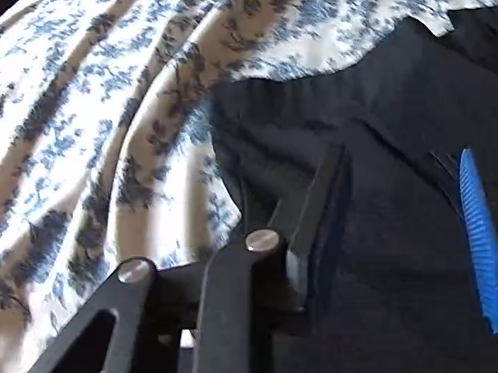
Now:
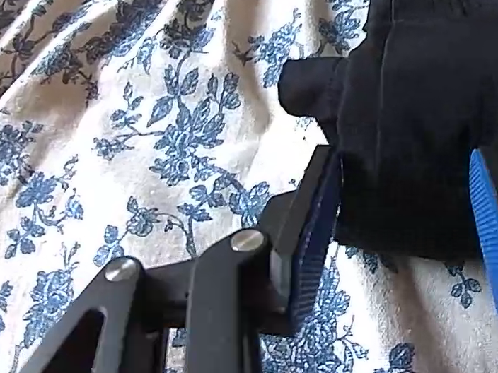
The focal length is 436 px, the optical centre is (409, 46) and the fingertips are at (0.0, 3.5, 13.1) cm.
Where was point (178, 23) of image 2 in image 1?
[79, 256]
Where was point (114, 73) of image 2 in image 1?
[40, 302]
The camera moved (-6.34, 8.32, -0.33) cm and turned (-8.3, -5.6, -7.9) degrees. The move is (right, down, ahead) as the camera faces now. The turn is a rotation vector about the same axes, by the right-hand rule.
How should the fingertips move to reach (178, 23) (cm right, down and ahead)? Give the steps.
Same point in image 1: (79, 256)
Lens distortion: too large to triangulate
Depth ≈ 21.9 cm
Right of the camera ≈ -12.9 cm
Down from the camera ≈ -1.3 cm
From the fingertips = (right, down, depth) - fingertips = (-12.9, -1.3, 21.9) - (0.0, 3.5, 13.1) = (-12.9, -4.8, 8.8) cm
If I closed now, would that point be between the fingertips? no
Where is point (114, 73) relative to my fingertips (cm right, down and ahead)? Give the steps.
Same point in image 1: (40, 302)
Lens distortion: too large to triangulate
Depth ≈ 19.8 cm
Right of the camera ≈ -16.1 cm
Down from the camera ≈ 1.4 cm
From the fingertips = (right, down, depth) - fingertips = (-16.1, 1.4, 19.8) - (0.0, 3.5, 13.1) = (-16.1, -2.1, 6.7) cm
If I closed now, would that point be between the fingertips? no
